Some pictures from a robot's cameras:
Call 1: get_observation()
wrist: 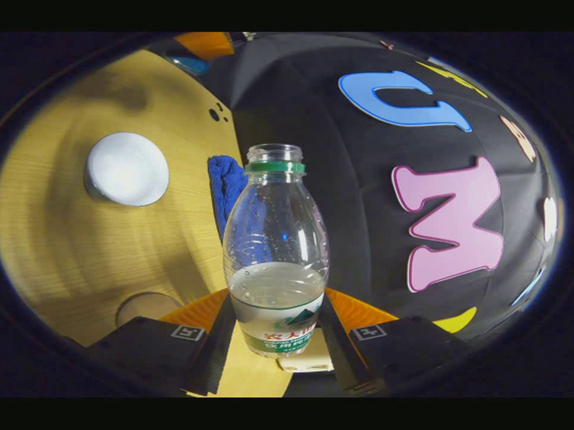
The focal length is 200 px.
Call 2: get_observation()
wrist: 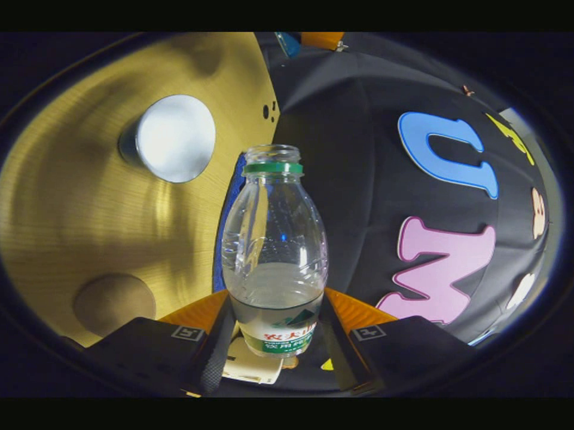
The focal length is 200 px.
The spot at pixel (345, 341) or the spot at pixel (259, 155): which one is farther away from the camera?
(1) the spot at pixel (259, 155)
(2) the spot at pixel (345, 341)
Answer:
(1) the spot at pixel (259, 155)
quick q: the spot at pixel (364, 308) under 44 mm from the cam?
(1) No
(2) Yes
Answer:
(1) No
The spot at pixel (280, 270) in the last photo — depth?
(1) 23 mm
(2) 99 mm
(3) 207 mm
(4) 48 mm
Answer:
(2) 99 mm
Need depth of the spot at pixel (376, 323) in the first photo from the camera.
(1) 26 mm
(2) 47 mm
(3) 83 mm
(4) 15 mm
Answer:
(3) 83 mm
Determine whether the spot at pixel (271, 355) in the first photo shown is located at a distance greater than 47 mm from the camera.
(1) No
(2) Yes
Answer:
(2) Yes
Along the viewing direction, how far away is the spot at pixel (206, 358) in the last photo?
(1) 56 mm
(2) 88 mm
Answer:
(1) 56 mm
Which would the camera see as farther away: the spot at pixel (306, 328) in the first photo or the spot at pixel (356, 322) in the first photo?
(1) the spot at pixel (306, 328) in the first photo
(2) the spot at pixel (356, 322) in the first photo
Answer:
(1) the spot at pixel (306, 328) in the first photo
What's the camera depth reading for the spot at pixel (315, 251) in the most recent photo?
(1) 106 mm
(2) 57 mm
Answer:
(1) 106 mm
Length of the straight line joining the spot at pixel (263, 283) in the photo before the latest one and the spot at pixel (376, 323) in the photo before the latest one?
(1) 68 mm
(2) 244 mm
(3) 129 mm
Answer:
(1) 68 mm
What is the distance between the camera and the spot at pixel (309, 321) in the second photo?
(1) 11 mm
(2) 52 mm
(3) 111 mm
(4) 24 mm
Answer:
(3) 111 mm
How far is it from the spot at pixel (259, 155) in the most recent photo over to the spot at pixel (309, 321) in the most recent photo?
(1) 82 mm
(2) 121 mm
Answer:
(2) 121 mm
